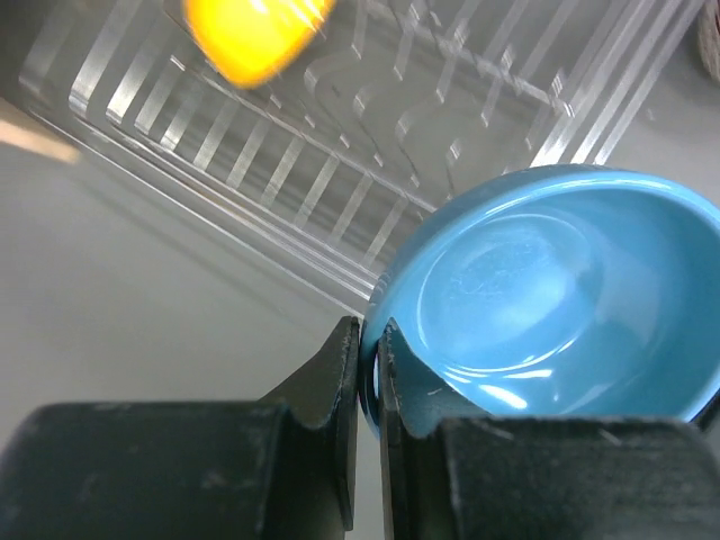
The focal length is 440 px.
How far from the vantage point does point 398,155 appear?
34.7 cm

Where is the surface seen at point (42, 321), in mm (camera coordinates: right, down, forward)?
(-281, 44, 377)

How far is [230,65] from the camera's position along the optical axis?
269 millimetres

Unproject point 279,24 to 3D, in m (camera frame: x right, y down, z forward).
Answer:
(-0.049, -0.140, 0.248)

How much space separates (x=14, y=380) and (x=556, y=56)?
0.53m

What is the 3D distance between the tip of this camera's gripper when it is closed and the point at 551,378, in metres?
0.08

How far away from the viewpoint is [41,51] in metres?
0.38

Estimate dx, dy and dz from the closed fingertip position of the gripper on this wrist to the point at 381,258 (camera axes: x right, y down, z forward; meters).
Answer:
(0.012, -0.029, 0.199)

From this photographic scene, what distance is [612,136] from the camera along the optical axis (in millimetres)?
332

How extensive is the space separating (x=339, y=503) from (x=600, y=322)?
138mm

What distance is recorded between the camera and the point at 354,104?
351mm

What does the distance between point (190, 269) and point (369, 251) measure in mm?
150

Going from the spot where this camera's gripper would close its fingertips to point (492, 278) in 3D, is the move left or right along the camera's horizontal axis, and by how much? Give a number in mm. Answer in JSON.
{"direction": "right", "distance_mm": 45}

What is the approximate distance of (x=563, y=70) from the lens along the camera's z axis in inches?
13.21

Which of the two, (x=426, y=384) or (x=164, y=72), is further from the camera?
(x=164, y=72)

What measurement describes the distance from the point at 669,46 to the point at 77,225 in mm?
498

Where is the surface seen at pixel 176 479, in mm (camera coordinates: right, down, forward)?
(-14, 15, 31)

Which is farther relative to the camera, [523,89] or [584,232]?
[523,89]

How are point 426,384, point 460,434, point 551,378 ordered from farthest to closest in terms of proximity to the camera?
1. point 551,378
2. point 426,384
3. point 460,434

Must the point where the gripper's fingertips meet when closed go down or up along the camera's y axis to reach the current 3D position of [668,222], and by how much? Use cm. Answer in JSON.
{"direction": "up", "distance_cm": 3.4}

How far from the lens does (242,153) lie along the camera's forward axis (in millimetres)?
360

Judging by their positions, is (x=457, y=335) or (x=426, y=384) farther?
(x=457, y=335)

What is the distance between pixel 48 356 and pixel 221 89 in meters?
0.27

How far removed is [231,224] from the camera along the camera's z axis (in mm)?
361

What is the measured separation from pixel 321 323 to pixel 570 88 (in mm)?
267

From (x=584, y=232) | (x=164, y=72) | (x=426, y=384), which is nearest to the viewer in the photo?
(x=426, y=384)

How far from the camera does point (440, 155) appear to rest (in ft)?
1.13
